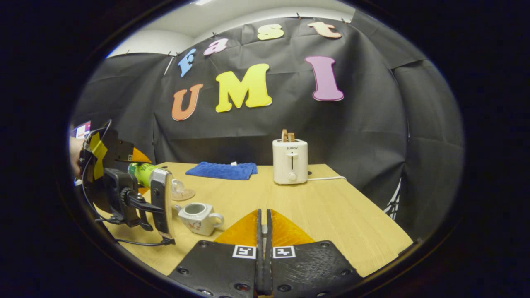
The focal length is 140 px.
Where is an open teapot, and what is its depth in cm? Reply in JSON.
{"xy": [198, 217], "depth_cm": 19.7}
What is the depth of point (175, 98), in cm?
86.2
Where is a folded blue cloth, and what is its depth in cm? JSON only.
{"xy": [221, 170], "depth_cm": 64.1}
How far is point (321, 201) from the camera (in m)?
0.33
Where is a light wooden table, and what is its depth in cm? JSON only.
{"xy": [331, 215], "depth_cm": 26.1}
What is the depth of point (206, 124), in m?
0.80
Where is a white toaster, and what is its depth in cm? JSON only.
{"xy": [290, 167], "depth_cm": 45.7}
